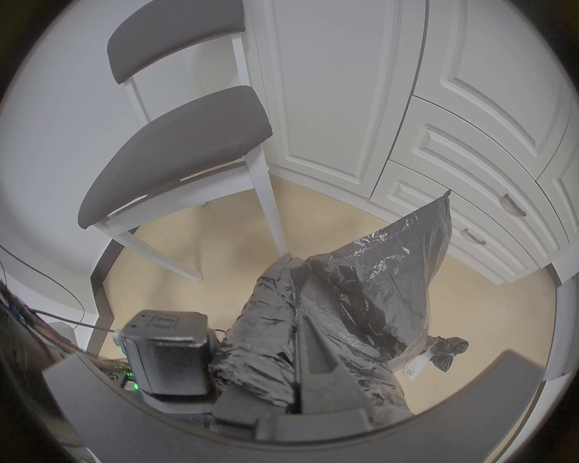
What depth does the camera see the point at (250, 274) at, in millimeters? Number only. 518
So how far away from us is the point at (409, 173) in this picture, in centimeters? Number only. 35.7
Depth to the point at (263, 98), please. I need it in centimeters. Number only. 40.6
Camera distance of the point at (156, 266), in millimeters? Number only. 566
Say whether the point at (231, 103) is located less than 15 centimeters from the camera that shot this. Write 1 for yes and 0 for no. 0
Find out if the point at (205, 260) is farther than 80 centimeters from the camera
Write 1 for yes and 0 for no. 0
